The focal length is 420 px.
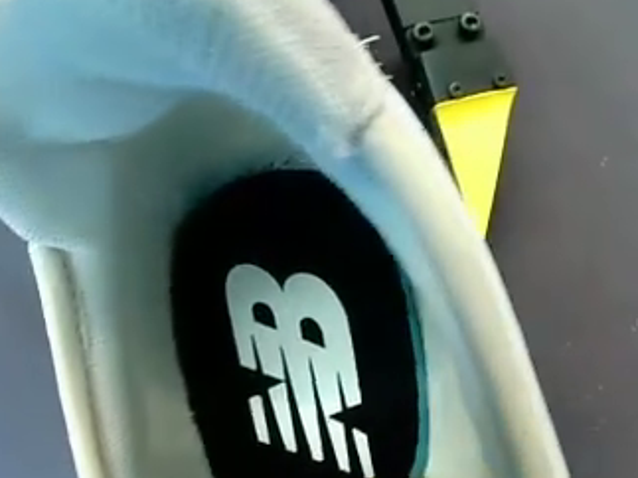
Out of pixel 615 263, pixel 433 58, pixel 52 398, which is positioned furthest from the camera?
pixel 52 398

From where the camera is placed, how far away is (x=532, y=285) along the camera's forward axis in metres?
0.12

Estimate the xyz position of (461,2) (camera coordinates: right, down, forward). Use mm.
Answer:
(31, -61, 88)

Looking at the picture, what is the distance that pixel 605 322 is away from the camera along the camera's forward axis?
112mm

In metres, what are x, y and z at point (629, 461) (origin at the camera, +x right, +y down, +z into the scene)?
(0.109, 0.074, 0.101)

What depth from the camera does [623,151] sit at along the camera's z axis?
4.71 inches

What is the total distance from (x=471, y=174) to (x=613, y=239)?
0.07 metres

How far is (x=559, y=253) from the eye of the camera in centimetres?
12.0

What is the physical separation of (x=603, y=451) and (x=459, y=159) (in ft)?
0.37

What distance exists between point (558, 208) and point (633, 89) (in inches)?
2.60

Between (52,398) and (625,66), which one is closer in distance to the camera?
(625,66)

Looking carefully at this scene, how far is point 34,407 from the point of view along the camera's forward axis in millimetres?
162

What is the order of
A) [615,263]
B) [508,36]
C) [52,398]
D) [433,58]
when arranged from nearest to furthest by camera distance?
[433,58] → [615,263] → [508,36] → [52,398]

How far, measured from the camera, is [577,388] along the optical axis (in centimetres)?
11.1

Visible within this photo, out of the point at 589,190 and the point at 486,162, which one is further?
the point at 589,190

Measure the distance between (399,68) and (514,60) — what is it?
0.04 metres

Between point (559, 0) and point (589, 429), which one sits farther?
point (559, 0)

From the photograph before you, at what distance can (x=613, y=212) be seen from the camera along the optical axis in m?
0.12

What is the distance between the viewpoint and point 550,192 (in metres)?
0.12

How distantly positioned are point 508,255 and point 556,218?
22 mm

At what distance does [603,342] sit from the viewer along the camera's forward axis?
111 millimetres

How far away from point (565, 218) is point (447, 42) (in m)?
0.07

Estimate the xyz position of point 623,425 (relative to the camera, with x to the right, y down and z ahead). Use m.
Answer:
(0.104, 0.060, 0.104)
